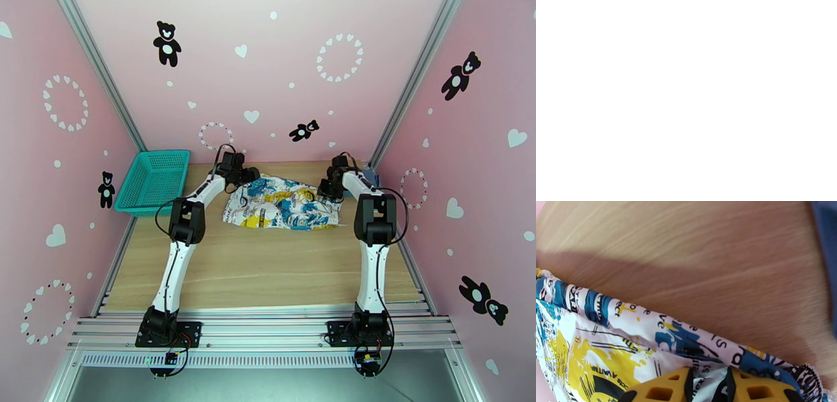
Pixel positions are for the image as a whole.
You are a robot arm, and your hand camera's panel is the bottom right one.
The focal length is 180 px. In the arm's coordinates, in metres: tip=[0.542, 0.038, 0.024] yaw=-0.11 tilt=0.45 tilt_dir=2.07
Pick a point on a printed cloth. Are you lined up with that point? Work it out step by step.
Printed cloth: at (619, 343)
Spot straight below the gripper: (712, 374)
Gap right in the picture ≈ -0.055 m
Gap up in the picture ≈ 0.015 m
Picture right, in the arm's axes = (cos(yaw), sin(yaw)) = (cos(-0.11), sin(-0.11)) = (0.994, -0.110)
Picture up, in the arm's axes = (-sin(yaw), cos(yaw)) = (0.110, 0.994)
Move = gap right × picture right + gap up × picture up = -0.055 × (0.994, -0.110) + 0.015 × (0.110, 0.994) = (-0.053, 0.021) m
New position = tip + move = (0.542, 0.038) + (-0.053, 0.021) = (0.489, 0.059) m
Distance to move = √((-0.053)² + 0.021²) = 0.057 m
Lined up (within 0.02 m)? 0.057 ≥ 0.02, so no
